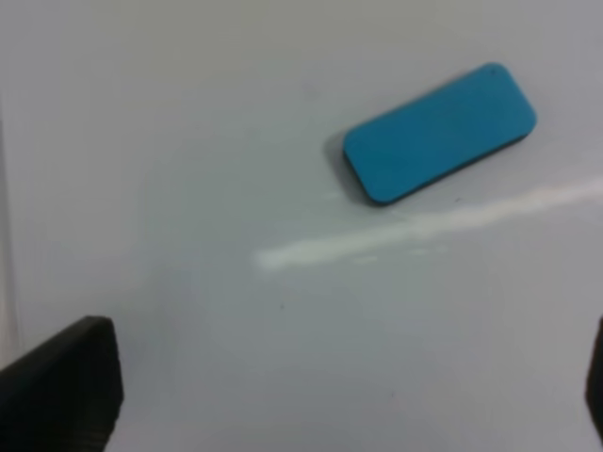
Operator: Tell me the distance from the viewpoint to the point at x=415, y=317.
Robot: about 33.0 cm
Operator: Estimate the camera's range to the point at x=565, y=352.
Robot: about 32.1 cm
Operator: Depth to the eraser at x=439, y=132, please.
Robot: about 34.4 cm
